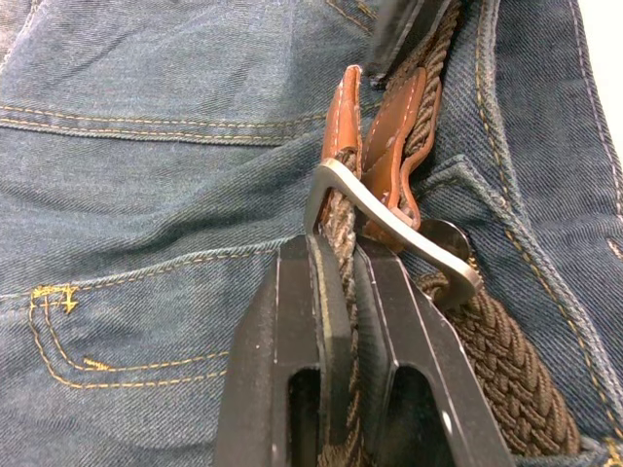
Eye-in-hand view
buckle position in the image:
(394,225)
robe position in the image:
no robe in this image
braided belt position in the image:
(496,364)
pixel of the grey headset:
no grey headset in view
